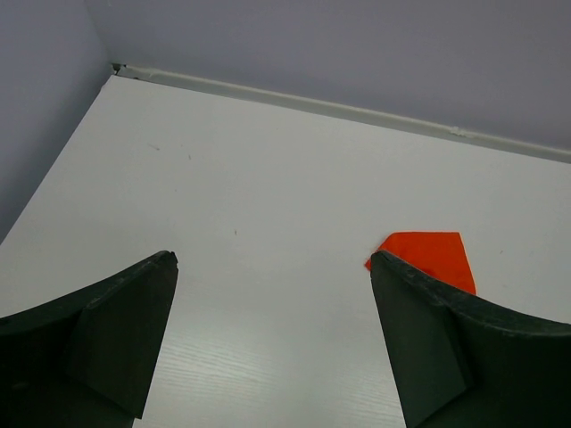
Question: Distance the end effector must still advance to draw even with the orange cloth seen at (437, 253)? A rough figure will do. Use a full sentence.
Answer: The remaining forward travel before the fingers are even with the orange cloth seen at (437, 253) is 17 cm.

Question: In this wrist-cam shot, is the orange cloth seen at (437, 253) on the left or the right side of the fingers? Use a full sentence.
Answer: Relative to the gripper, the orange cloth seen at (437, 253) is on the right.

